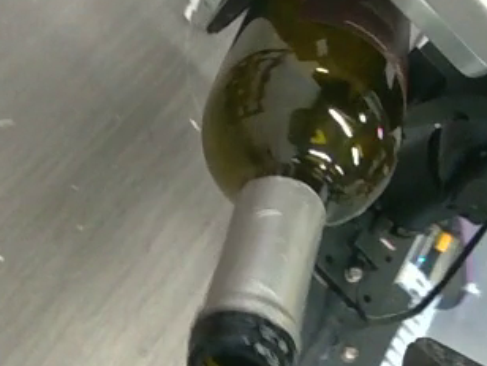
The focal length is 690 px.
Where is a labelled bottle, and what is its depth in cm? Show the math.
Position in the image: (307, 97)
Opposite edges: (203, 146), (381, 190)
Apparent size = √((381 - 203)² + (190 - 146)²) = 183 px
True size ≈ 6.5 cm
Distance from the camera = focal length × true size / apparent size = 690 × 6.5 / 183 = 24.5 cm
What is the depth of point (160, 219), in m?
0.414
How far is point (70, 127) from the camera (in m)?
0.397
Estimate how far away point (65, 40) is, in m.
0.408
